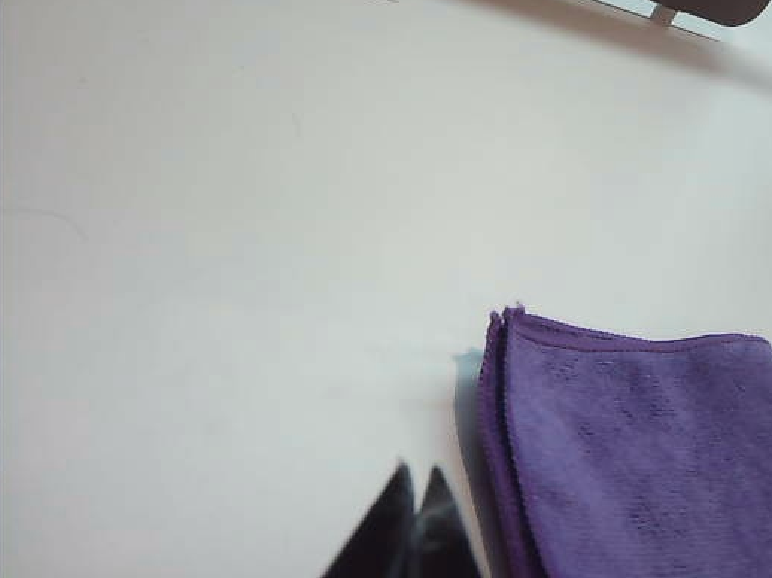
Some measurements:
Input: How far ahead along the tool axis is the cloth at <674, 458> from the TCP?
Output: ~119 mm
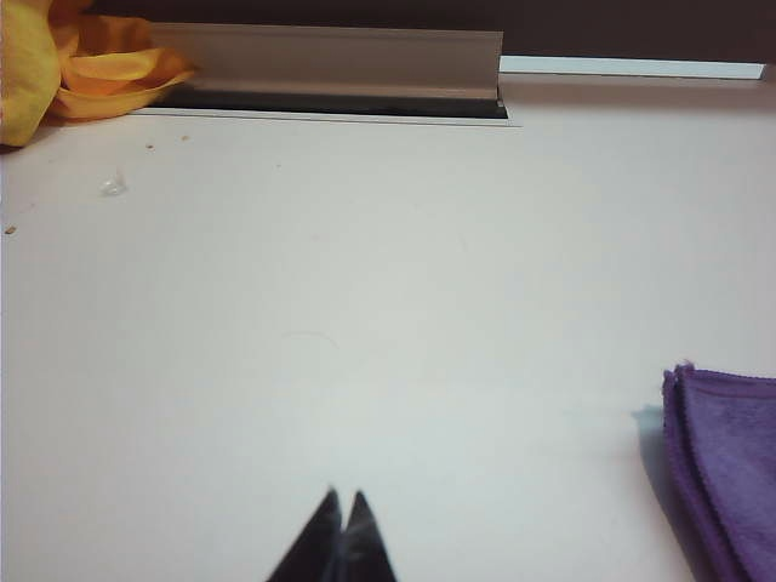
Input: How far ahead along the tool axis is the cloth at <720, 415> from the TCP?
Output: ~117 mm
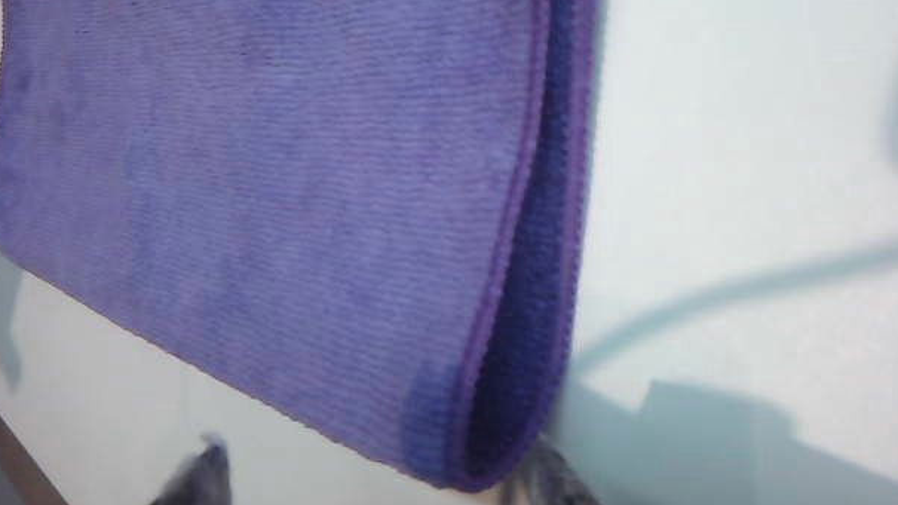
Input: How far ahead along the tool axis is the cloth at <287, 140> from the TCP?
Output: ~103 mm
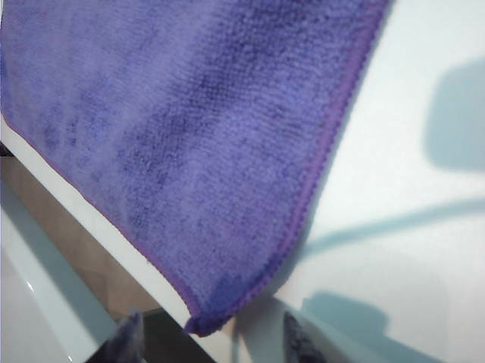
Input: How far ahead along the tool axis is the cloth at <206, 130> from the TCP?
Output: ~48 mm
